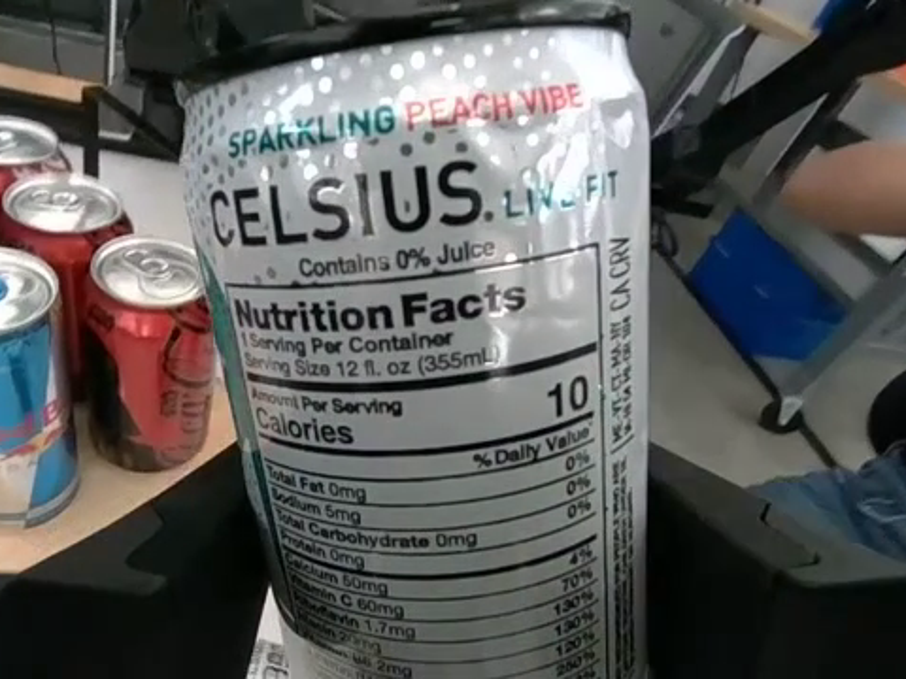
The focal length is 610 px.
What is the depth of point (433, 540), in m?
0.07
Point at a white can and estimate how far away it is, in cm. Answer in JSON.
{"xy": [416, 168], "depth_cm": 5.4}
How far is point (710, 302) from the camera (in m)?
2.80
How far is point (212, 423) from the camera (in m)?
0.38
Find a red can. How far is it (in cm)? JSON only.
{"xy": [148, 329], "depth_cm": 27.2}
